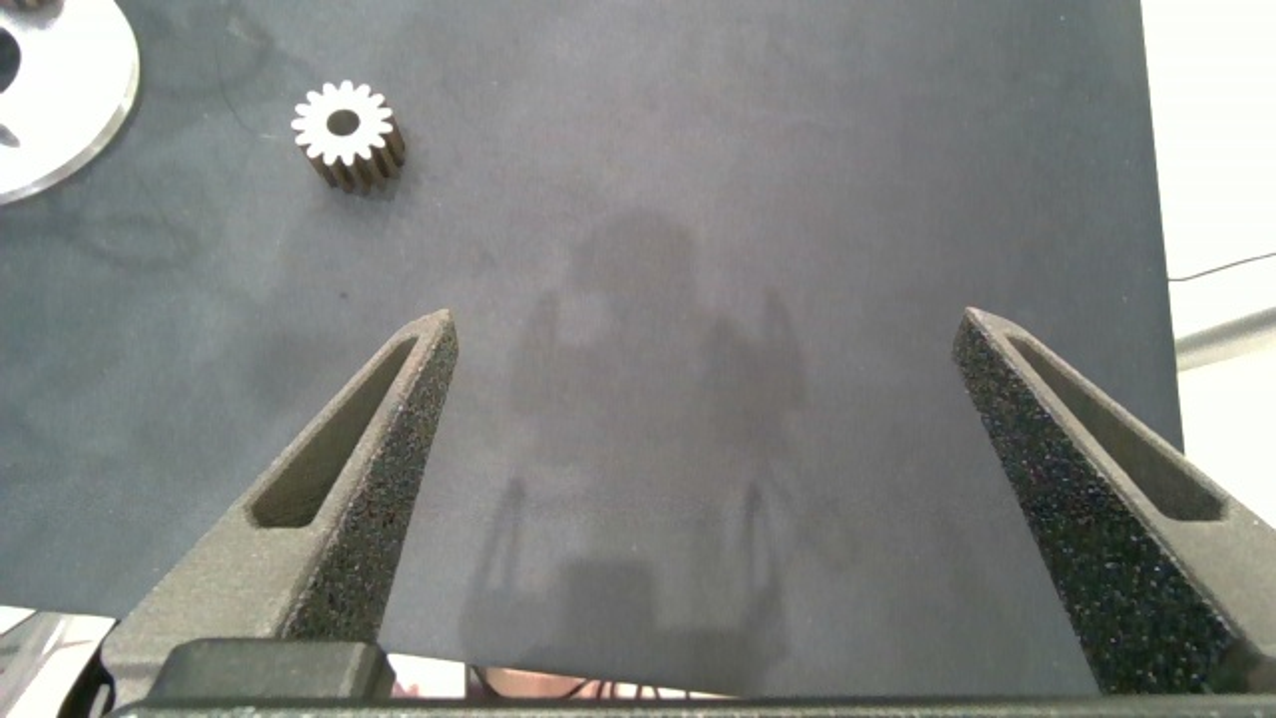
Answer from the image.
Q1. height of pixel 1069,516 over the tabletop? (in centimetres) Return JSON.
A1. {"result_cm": 19.6}

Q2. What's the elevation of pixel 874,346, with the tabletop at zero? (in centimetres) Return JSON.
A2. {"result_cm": 0.0}

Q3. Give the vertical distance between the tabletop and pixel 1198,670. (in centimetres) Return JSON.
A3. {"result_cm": 21.4}

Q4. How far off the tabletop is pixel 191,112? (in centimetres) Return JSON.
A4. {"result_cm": 0.0}

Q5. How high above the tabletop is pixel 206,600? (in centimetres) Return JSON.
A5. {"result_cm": 20.6}

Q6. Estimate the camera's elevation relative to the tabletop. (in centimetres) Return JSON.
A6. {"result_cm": 28.2}

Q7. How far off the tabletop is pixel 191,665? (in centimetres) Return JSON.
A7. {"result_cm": 21.4}

